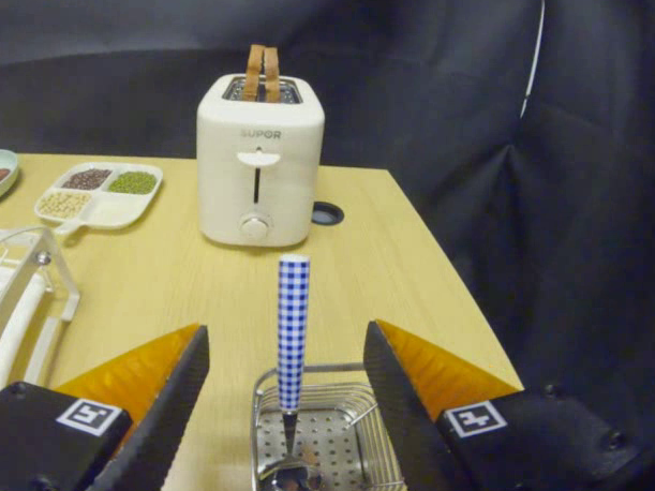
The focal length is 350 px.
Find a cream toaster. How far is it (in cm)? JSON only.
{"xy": [256, 135], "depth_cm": 29.3}
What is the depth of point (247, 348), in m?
0.252
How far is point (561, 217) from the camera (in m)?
0.548
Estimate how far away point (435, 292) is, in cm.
31.9
